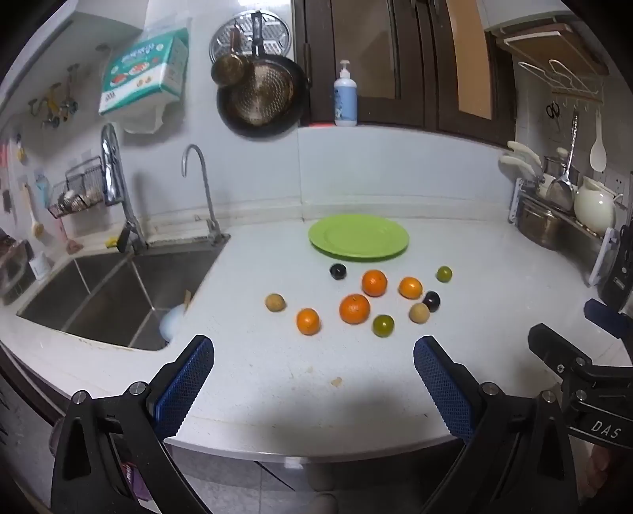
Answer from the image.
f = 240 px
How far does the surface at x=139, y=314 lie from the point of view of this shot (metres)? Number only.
0.585

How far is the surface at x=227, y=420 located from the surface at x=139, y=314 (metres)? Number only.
0.581

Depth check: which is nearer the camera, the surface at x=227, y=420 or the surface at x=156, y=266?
surface at x=227, y=420

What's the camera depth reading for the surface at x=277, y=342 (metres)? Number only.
0.295

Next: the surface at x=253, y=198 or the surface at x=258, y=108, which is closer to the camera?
surface at x=258, y=108

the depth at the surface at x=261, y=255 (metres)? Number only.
0.489

